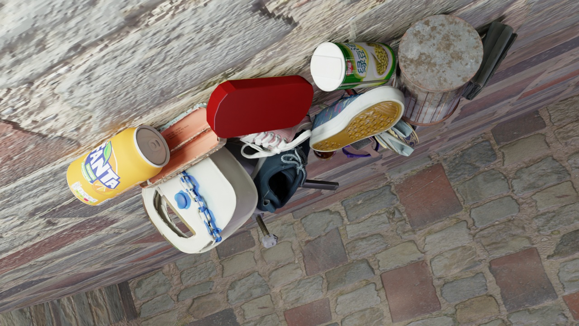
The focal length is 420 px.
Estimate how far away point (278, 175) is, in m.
0.756
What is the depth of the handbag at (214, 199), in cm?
72.7
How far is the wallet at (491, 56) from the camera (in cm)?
79.2
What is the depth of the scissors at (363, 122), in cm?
80.6
